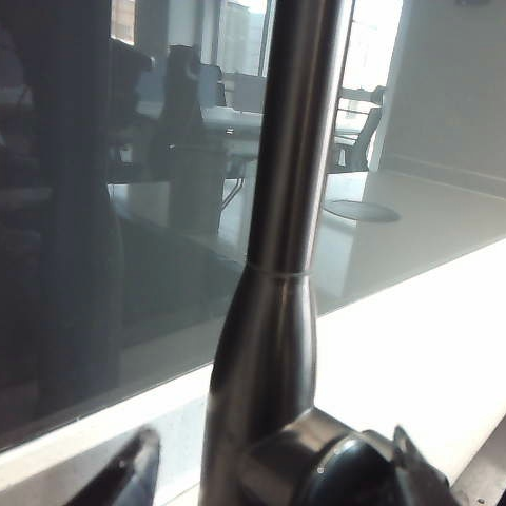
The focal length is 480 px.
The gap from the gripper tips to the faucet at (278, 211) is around 0.05 m.
